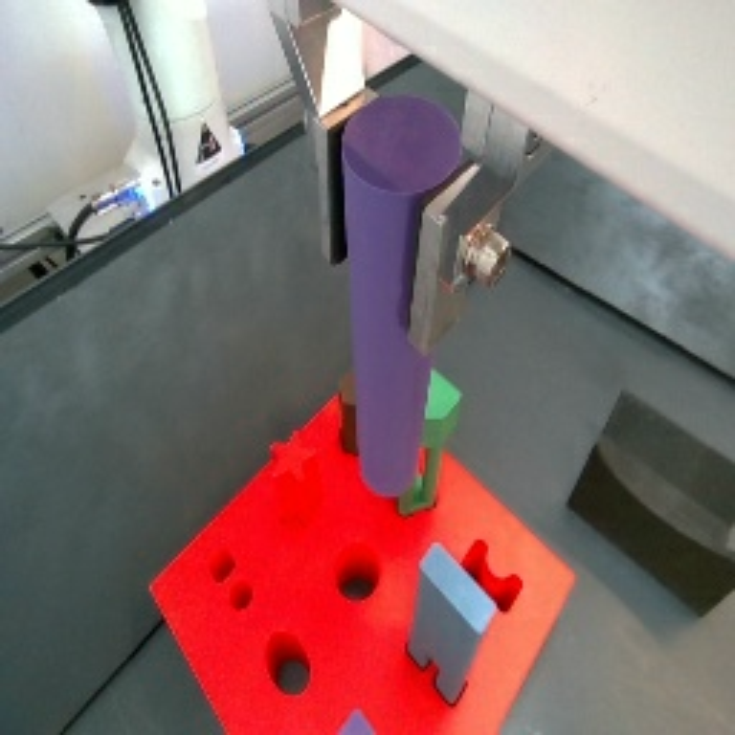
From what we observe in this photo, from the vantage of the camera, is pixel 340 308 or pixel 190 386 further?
pixel 340 308

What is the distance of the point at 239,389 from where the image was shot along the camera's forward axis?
1.359 ft

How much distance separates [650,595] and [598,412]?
0.149 meters

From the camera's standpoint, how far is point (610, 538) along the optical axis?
0.399m

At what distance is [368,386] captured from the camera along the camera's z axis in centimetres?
17.9

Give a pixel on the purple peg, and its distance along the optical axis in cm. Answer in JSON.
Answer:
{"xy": [389, 320], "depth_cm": 14.9}

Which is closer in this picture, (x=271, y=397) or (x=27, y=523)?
(x=27, y=523)

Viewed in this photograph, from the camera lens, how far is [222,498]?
40.3 cm

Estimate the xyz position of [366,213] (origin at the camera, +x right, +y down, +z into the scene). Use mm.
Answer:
(2, -32, 124)

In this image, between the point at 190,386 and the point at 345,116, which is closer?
the point at 345,116

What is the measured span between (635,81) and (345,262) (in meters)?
0.430

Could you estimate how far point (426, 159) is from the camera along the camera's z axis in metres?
0.123

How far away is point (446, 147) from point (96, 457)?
336mm

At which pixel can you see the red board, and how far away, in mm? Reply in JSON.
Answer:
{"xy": [302, 561], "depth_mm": 346}

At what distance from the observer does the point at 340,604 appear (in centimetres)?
32.9

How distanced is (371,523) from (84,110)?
706mm

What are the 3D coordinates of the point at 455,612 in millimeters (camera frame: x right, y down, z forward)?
(50, 94, 231)

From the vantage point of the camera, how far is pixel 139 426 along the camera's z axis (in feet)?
1.202

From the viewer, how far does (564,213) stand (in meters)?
0.581
